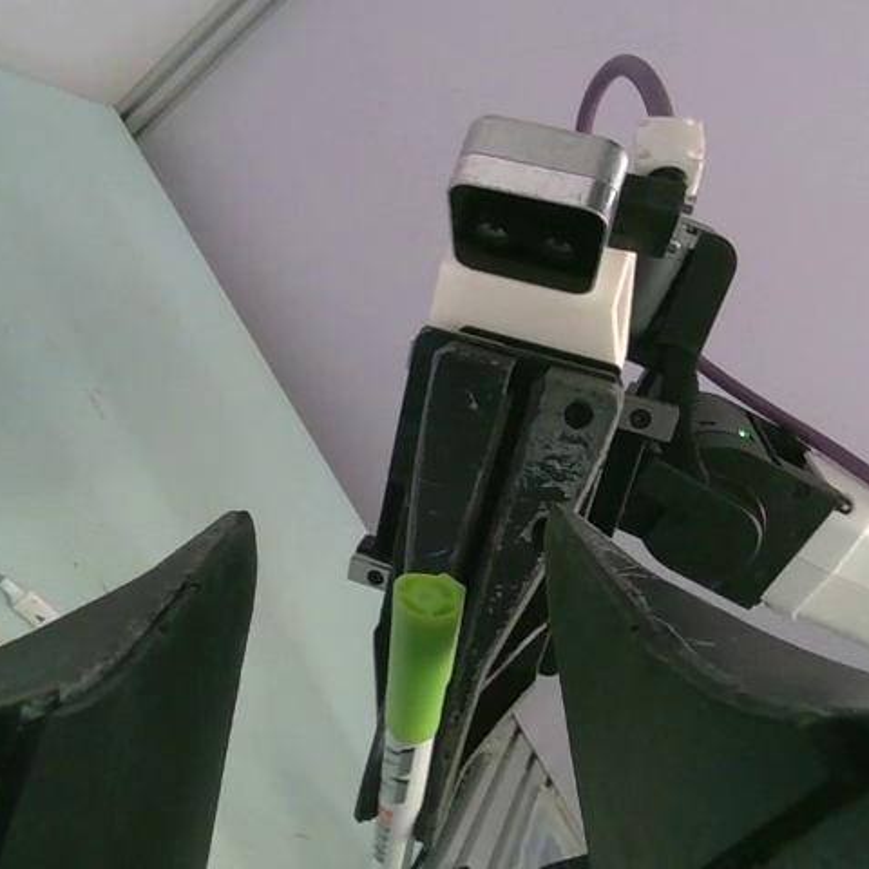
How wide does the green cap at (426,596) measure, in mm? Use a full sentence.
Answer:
The green cap at (426,596) measures 11 mm across.
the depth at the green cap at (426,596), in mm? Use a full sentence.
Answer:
Measured from the camera, the green cap at (426,596) is 135 mm away.
